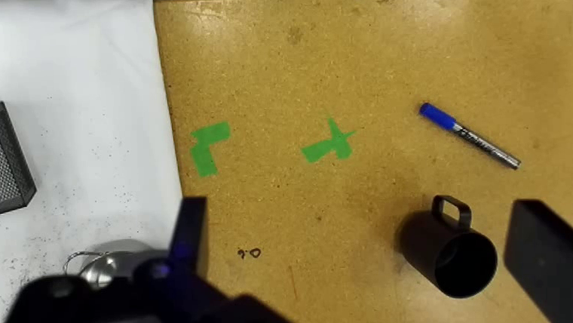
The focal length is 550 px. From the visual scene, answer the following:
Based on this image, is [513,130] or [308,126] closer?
[308,126]

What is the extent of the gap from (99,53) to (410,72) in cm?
37.9

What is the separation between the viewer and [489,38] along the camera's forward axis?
0.719 metres

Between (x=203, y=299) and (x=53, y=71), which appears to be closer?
(x=203, y=299)

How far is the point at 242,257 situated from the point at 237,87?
8.58 inches

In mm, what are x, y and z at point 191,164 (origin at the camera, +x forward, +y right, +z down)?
(670, -117, 4)

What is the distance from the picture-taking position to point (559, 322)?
0.138m

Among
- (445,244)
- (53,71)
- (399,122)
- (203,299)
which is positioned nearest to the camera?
(203,299)

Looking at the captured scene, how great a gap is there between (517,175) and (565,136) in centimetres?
8.6

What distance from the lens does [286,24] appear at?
2.144 ft

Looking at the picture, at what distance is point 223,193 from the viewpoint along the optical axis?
0.686 m

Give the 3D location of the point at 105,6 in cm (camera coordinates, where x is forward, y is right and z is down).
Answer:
(60.2, -20.1, -17.2)

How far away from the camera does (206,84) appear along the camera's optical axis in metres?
0.652

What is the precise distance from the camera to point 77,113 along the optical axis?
619mm

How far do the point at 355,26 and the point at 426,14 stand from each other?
9.3 centimetres

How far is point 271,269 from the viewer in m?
0.724

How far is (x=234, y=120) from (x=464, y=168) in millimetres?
318

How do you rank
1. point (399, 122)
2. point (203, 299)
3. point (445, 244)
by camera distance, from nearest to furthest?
1. point (203, 299)
2. point (445, 244)
3. point (399, 122)

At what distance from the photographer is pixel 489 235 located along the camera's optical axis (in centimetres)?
79.1

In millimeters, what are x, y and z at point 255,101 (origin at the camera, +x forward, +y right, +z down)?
(669, -38, -73)

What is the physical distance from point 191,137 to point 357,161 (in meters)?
0.215

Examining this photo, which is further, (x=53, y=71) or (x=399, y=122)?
(x=399, y=122)

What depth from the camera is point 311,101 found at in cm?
68.3
